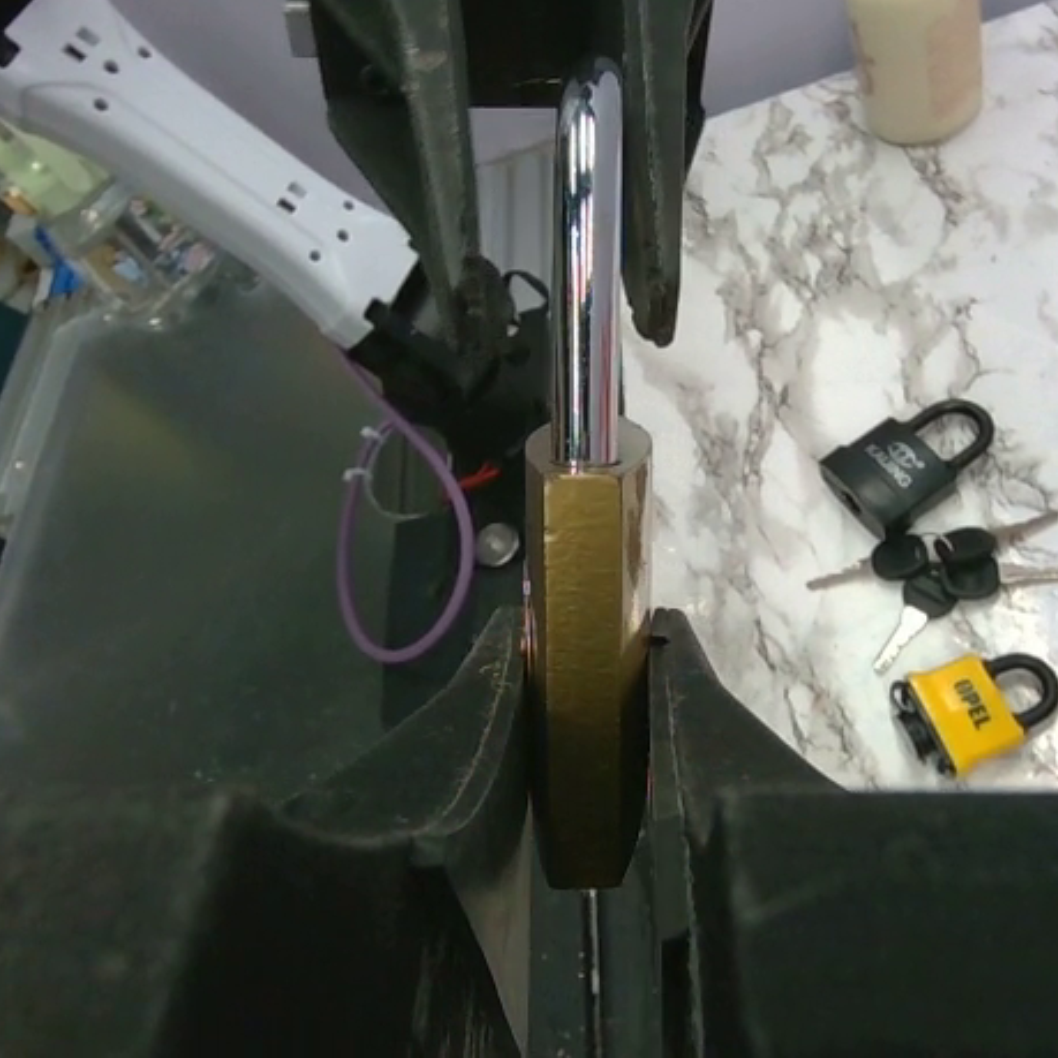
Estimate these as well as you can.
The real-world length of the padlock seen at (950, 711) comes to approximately seven centimetres.
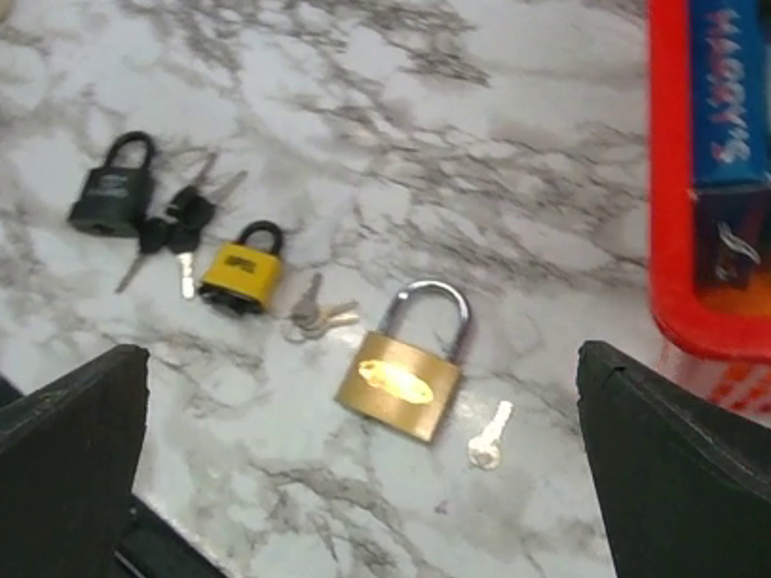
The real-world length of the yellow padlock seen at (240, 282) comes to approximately seven centimetres.
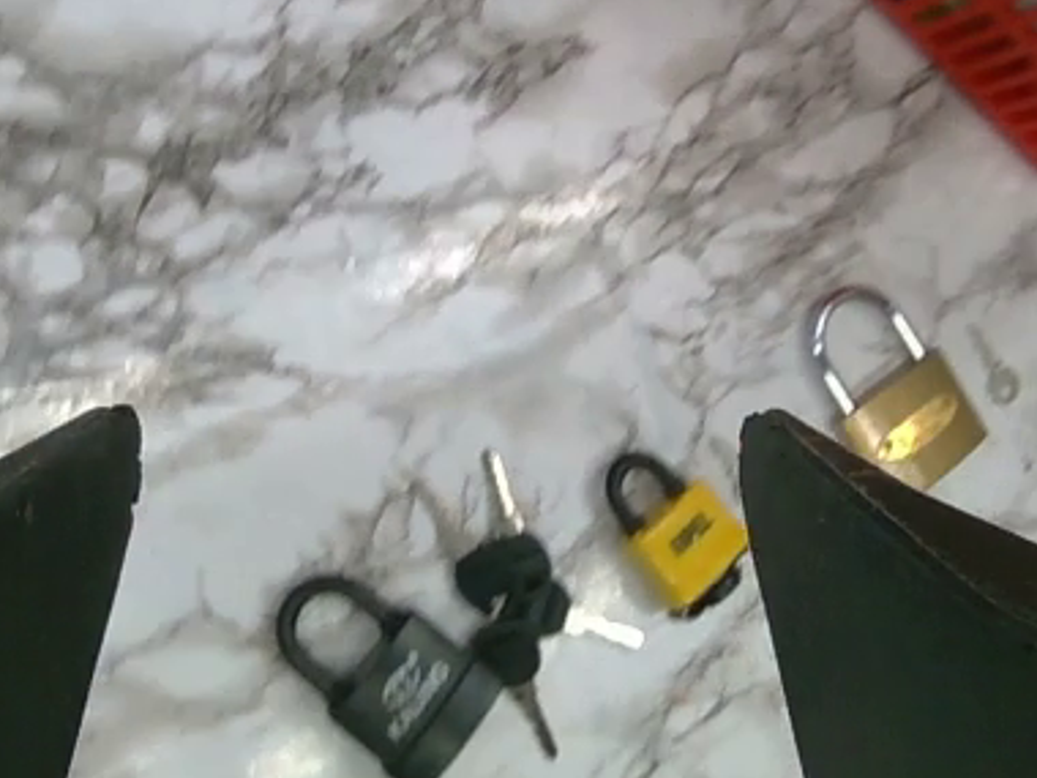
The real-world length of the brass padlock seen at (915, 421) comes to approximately ten centimetres.
